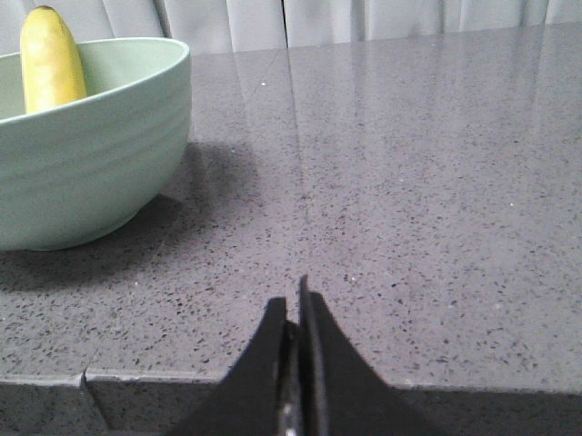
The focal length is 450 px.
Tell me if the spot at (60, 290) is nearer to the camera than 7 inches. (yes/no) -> No
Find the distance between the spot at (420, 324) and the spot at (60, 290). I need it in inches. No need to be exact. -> Approx. 7 inches
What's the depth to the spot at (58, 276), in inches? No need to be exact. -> Approx. 10 inches
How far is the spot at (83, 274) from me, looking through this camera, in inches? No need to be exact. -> Approx. 10 inches
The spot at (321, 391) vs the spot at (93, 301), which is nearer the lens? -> The spot at (321, 391)
